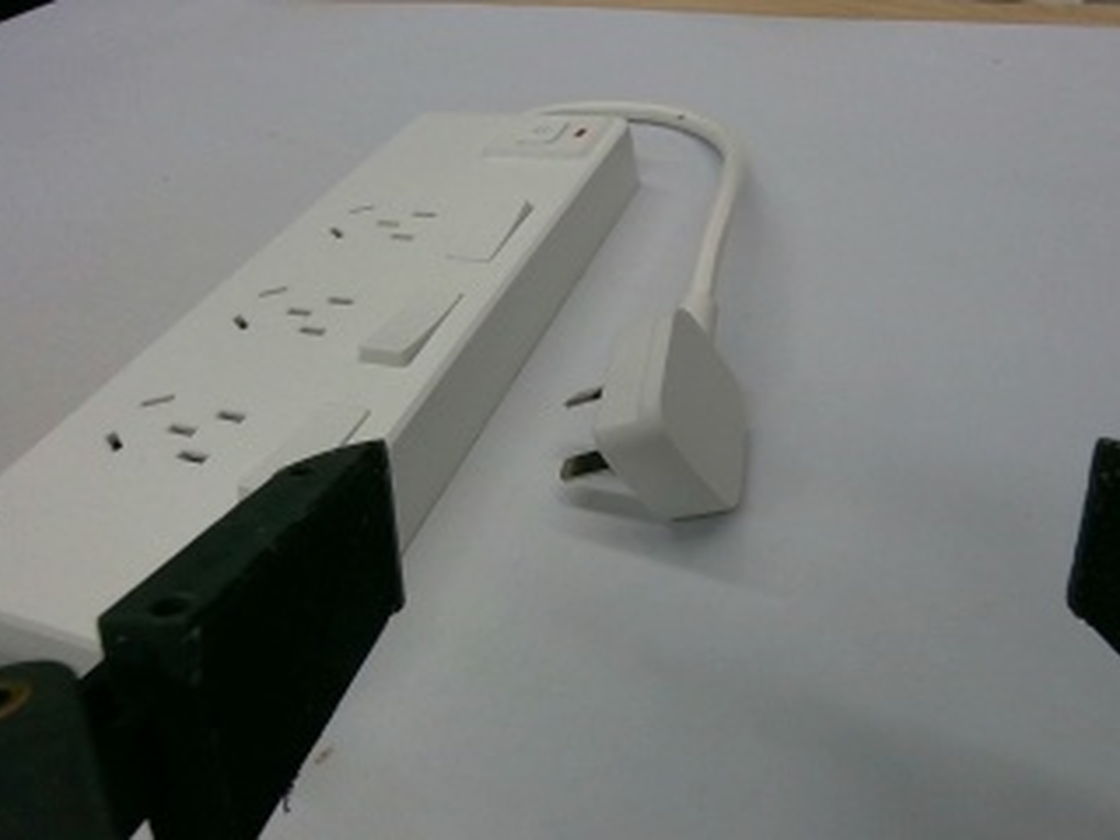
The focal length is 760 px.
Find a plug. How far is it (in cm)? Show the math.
Pixel: (666, 425)
Opposite edges: (652, 320), (652, 512)
Size in pixels = 512 − 320 = 192 px
True size ≈ 4.0 cm
Depth = focal length × true size / size in pixels = 760 × 4.0 / 192 = 15.8 cm
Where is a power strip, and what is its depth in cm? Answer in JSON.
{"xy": [362, 341], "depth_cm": 18.7}
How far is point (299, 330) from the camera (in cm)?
19.3
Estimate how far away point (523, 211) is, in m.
0.221
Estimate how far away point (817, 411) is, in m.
0.188
